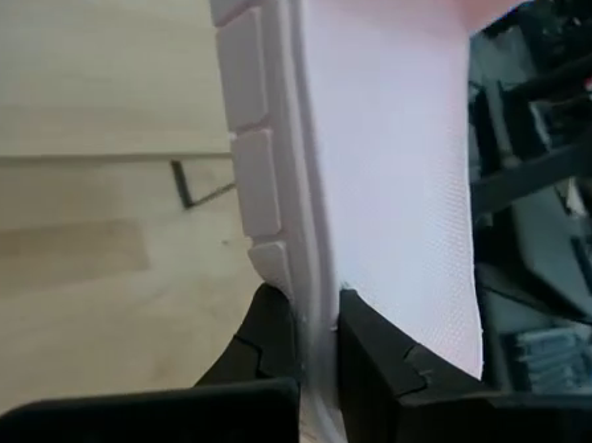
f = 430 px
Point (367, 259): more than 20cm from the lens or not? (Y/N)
N
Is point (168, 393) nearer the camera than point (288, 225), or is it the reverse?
point (168, 393)
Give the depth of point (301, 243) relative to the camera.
about 8.9cm
